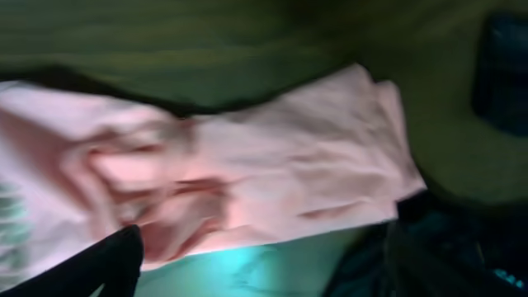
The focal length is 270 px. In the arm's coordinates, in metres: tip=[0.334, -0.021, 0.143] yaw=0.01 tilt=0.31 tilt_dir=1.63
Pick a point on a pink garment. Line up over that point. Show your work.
Pink garment: at (289, 169)
Where the gripper would land: (264, 167)
Error right in the image: about 0.021 m
Error up in the image: about -0.002 m
Image right, in the arm's axes = (cos(yaw), sin(yaw)) = (cos(0.01), sin(0.01)) = (1.000, 0.010)
Image up, in the arm's axes = (-sin(yaw), cos(yaw)) = (-0.010, 1.000)
Move = error right * image right + error up * image up = 0.021 * (1.000, 0.010) + (-0.002) * (-0.010, 1.000) = (0.021, -0.002) m
Goal = tip + move = (0.334, -0.021) + (0.021, -0.002) = (0.355, -0.023) m
Distance to move = sqrt(0.021^2 + (-0.002)^2) = 0.021 m
Lined up before moving (within 0.02 m)? 0.021 >= 0.02, so no
